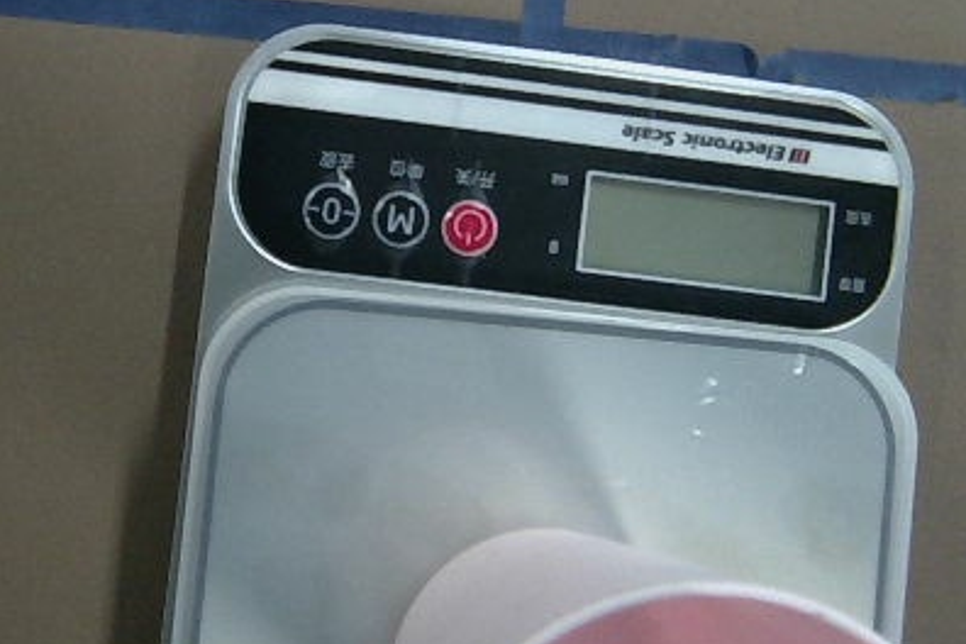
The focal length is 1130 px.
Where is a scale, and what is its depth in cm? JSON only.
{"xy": [525, 286], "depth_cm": 23.7}
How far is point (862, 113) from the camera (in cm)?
24.2
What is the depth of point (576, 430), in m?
0.224
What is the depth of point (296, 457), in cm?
22.0
